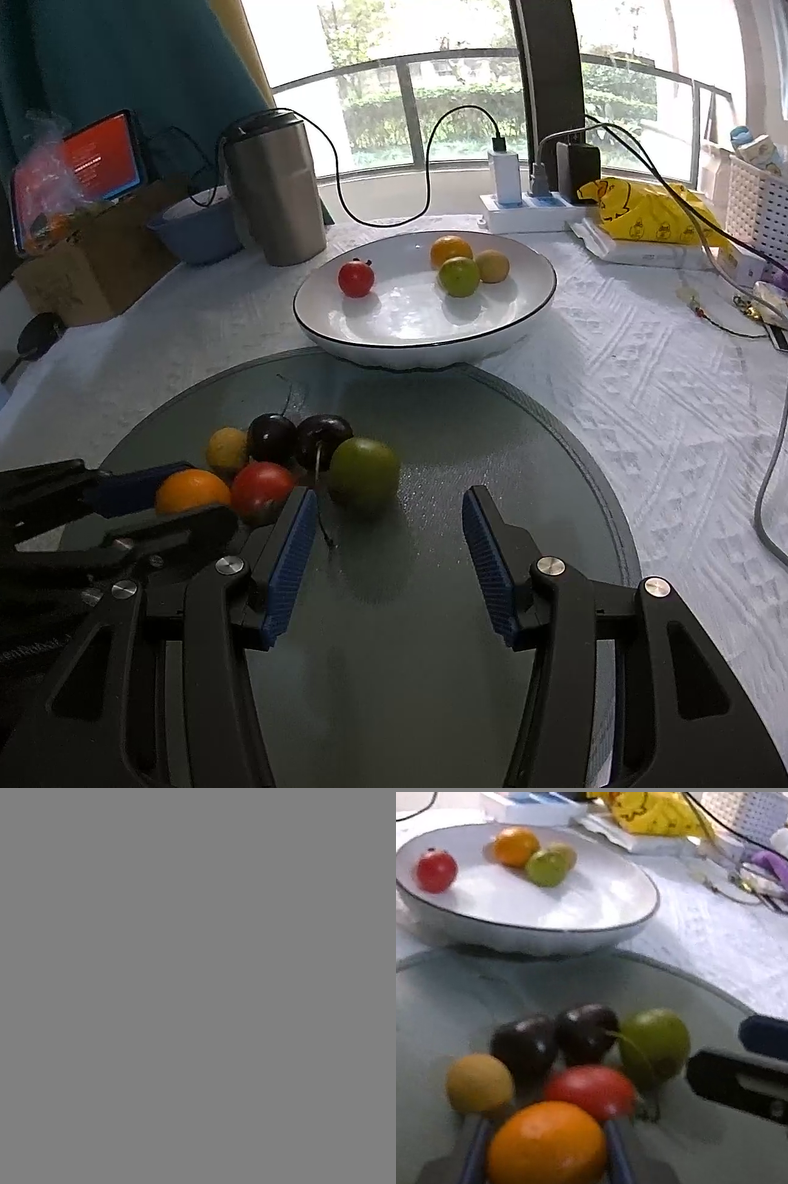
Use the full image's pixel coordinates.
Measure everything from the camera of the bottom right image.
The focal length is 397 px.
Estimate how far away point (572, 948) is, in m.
0.199
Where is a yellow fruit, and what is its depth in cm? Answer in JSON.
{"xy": [479, 1083], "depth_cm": 13.4}
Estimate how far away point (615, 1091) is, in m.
0.133
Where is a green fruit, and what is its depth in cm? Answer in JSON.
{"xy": [548, 867], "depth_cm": 25.7}
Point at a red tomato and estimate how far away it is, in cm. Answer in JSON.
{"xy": [437, 870], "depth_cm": 23.1}
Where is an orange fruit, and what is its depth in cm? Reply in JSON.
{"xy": [547, 1158], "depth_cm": 10.1}
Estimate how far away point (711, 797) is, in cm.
43.6
